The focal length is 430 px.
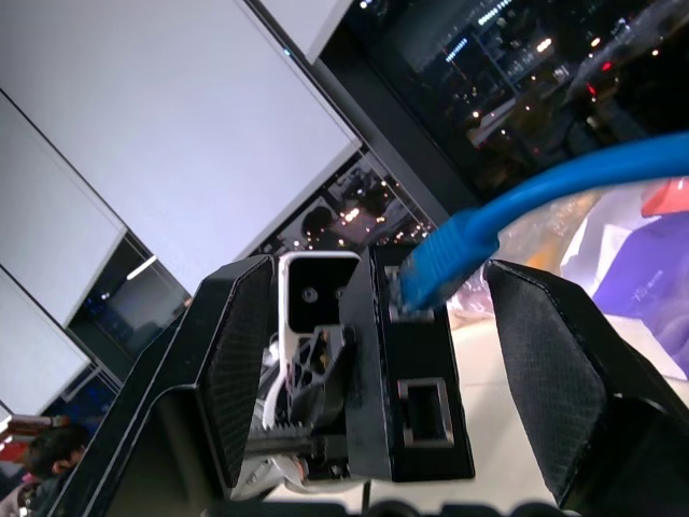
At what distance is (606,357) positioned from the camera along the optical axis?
6.3 cm

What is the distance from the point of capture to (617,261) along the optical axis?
0.32 metres

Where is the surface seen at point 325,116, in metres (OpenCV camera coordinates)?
(-0.033, -0.356, 1.070)

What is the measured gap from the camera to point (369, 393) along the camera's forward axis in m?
0.10

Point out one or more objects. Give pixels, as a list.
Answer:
- thin bright blue Ethernet cable [559,189]

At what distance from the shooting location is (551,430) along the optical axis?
0.240 feet

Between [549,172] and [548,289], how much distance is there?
2.1 centimetres

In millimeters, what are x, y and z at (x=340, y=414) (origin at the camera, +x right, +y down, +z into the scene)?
(1, 48, 131)

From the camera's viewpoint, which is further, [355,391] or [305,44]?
[305,44]

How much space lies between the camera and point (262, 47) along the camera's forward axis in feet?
3.40

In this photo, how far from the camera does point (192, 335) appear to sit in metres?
0.07

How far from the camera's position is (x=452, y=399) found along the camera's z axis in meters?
0.09

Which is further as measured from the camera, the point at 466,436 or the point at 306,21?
the point at 306,21

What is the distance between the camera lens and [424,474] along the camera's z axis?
8.8cm

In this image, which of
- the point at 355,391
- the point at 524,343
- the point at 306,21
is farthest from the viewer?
the point at 306,21

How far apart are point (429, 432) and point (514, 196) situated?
0.174ft

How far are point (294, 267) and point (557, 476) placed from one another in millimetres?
156

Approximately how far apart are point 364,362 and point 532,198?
0.184ft
